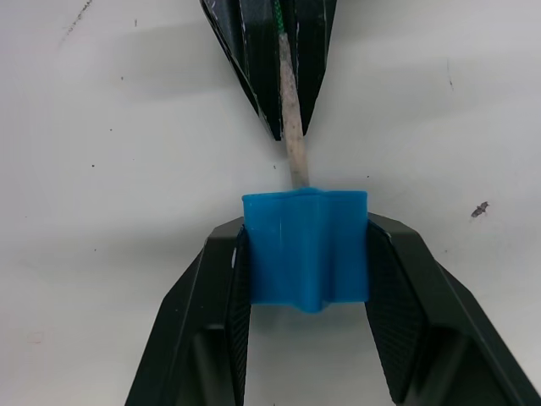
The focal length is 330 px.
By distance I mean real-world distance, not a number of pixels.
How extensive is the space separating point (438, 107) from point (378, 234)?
2.24 inches

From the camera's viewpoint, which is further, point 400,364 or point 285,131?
point 285,131

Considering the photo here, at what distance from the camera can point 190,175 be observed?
10.5cm

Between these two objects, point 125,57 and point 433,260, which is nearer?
point 433,260

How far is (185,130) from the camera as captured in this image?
10.5 cm

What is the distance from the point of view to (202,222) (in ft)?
0.34

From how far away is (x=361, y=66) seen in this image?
0.346ft

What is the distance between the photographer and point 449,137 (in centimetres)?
10.6

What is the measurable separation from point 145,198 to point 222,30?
0.06 meters

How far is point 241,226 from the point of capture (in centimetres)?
8.5

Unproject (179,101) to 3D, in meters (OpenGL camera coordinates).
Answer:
(-0.029, 0.032, -0.106)

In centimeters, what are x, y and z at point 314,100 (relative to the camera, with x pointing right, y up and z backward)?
(1.2, 2.8, -9.0)

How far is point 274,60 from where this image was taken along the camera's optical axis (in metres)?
0.08

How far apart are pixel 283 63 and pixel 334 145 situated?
3.1cm

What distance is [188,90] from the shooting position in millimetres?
106

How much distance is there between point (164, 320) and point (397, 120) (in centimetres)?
8.9

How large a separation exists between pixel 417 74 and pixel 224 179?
71 mm

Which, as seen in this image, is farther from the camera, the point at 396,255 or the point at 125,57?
the point at 125,57

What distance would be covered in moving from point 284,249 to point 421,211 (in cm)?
5.1

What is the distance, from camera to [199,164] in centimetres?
10.5

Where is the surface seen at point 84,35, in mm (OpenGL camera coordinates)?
(-62, 56, -109)
